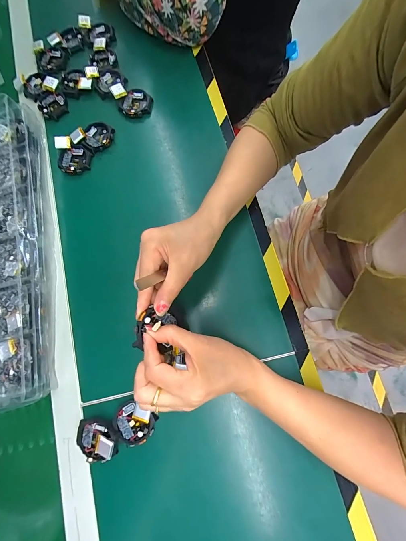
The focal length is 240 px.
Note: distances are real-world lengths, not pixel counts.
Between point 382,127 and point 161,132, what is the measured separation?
0.985 ft

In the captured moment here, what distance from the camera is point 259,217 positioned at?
36.2cm

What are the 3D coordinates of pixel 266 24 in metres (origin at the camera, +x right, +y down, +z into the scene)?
(0.134, -0.527, 0.559)

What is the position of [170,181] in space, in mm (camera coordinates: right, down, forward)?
(-52, -137, 384)

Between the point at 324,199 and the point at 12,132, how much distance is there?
559 millimetres

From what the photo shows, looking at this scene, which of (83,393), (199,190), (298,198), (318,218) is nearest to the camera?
(83,393)

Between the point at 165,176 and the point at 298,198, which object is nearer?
the point at 165,176

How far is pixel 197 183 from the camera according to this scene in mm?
383

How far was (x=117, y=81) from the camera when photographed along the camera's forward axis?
42.6 cm

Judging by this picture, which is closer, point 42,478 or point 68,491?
point 68,491

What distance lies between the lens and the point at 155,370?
202 millimetres

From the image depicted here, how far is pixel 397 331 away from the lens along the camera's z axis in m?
0.269

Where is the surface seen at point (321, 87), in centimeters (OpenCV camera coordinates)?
(11.4, -17.7, 25.2)

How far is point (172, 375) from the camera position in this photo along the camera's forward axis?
0.658 feet

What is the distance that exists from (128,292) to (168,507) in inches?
14.07

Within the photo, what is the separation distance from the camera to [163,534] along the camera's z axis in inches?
13.63

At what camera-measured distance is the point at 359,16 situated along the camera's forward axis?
214 millimetres

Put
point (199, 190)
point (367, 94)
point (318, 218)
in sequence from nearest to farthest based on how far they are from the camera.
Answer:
1. point (367, 94)
2. point (199, 190)
3. point (318, 218)

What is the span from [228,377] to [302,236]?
13.65 inches

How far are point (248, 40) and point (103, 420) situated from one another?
2.519 feet

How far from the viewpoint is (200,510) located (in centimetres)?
37.7

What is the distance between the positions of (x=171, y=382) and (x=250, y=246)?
0.716ft

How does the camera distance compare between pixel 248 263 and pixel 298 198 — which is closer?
pixel 248 263
